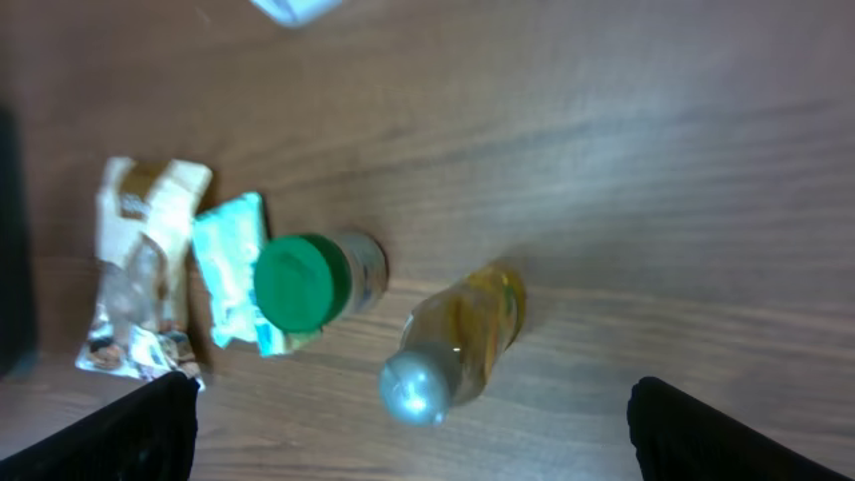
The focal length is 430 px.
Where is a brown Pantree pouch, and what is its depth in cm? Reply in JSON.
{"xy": [138, 348], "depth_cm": 41.3}
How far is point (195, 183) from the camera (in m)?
0.390
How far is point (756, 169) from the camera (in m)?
0.260
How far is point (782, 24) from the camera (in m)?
0.252
